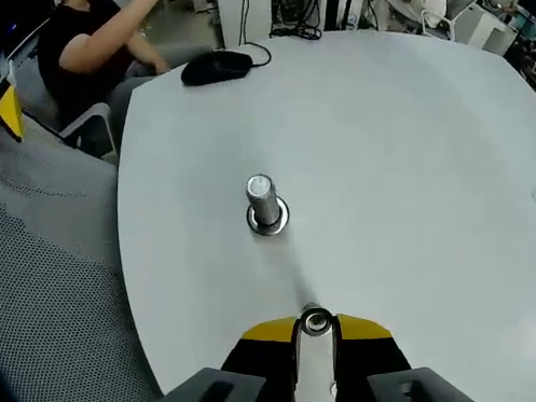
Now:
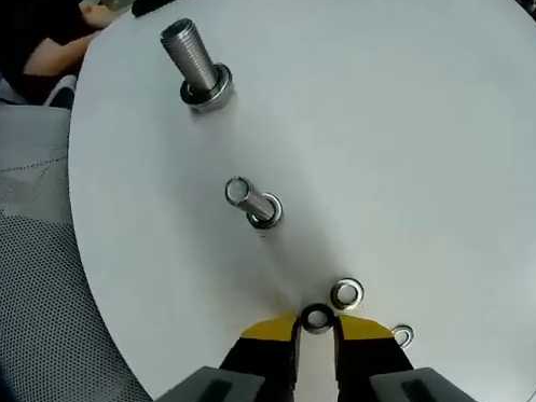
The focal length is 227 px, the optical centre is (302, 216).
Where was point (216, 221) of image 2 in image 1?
[258, 320]
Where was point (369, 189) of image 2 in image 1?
[367, 309]
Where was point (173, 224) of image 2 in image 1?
[223, 315]
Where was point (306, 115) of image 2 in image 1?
[331, 251]
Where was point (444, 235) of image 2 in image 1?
[418, 339]
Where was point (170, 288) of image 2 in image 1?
[215, 357]
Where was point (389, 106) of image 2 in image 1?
[394, 243]
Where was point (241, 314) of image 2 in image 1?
hidden
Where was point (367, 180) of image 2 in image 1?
[367, 303]
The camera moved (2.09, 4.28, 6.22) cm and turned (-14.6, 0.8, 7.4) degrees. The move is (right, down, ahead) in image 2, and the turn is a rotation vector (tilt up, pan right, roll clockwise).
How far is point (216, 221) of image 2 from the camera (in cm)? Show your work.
Match in image 1: (258, 320)
Lens distortion: too large to triangulate
Estimated depth ≈ 13.1 cm
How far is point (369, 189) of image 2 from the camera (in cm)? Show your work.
Match in image 1: (367, 309)
Lens distortion: too large to triangulate
Estimated depth ≈ 13.6 cm
